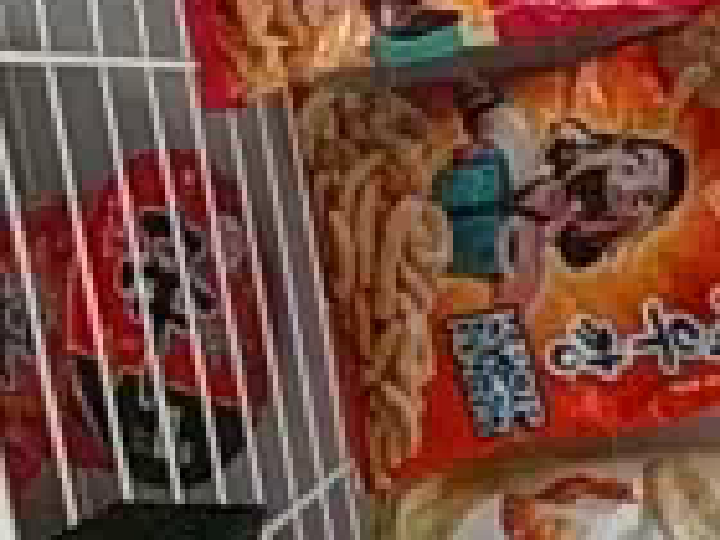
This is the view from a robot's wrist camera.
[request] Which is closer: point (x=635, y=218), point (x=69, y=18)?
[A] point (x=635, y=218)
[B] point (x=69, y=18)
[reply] A
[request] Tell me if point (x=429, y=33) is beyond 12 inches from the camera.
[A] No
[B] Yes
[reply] B
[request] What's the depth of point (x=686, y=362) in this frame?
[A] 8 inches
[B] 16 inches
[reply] B
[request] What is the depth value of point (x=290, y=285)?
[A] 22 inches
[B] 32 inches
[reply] A
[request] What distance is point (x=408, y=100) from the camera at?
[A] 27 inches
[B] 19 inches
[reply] B
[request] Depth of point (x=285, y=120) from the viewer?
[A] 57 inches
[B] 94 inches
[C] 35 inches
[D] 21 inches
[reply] D
